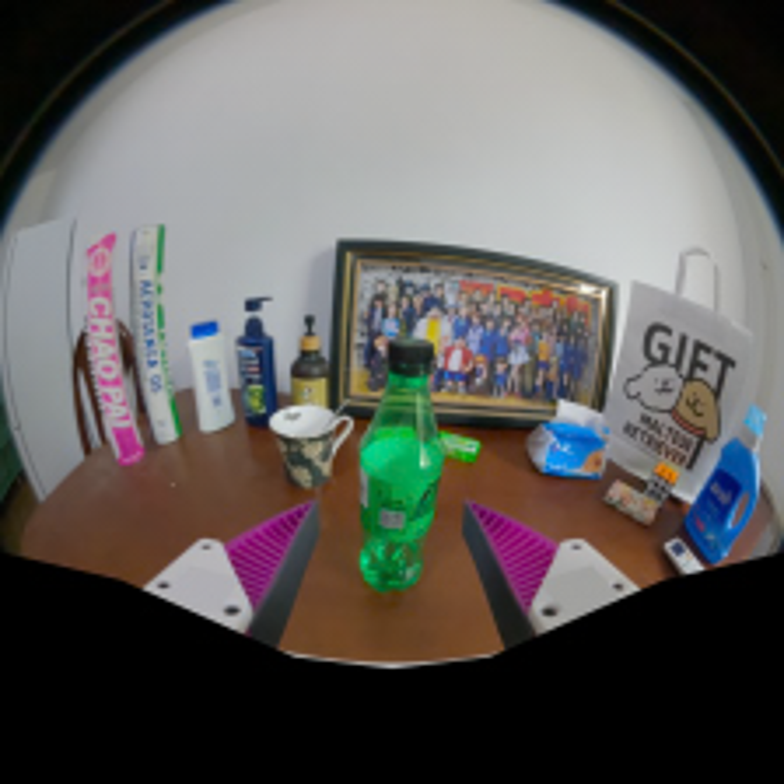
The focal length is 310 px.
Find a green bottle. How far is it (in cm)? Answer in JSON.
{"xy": [400, 453], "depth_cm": 20.1}
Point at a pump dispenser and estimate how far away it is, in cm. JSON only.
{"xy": [253, 348], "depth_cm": 49.4}
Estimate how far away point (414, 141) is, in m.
0.499
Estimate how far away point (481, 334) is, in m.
0.579
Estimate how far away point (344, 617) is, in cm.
22.9
